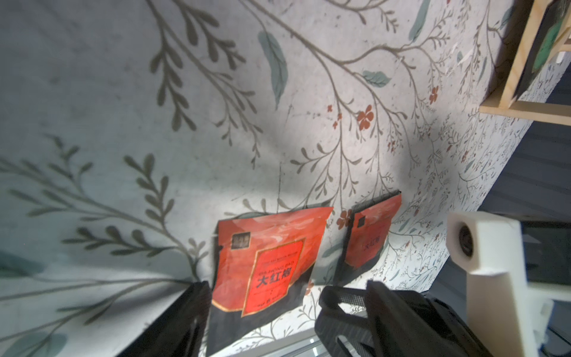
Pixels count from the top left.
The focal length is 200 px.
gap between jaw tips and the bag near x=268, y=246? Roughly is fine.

Around 1 in to the bag near x=268, y=246.

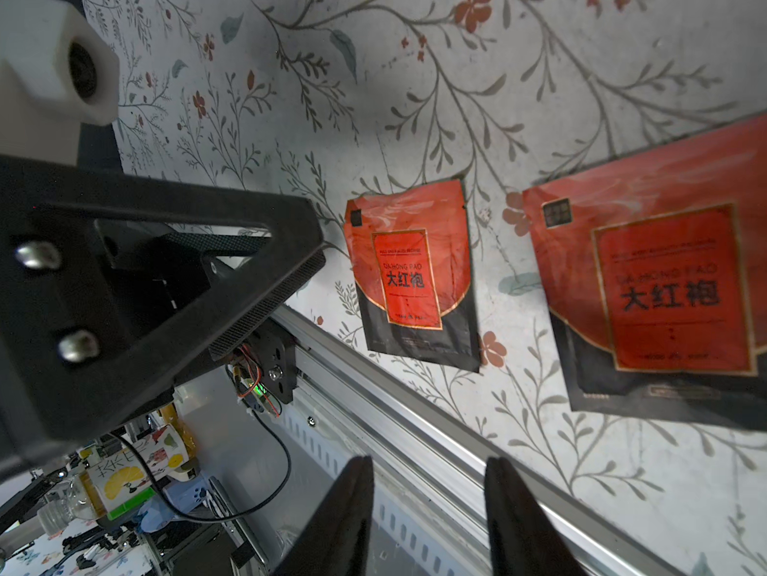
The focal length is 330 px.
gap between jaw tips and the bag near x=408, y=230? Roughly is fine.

Around 4 in to the bag near x=408, y=230.

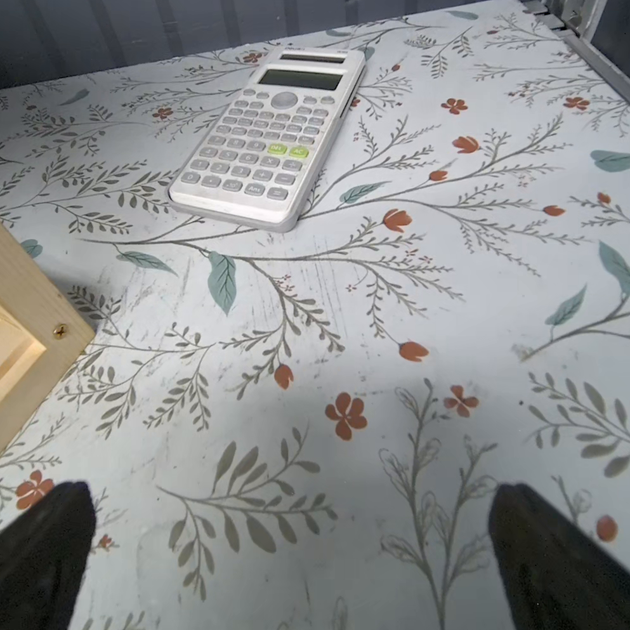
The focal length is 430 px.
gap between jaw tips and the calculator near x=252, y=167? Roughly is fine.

Around 8 in to the calculator near x=252, y=167.

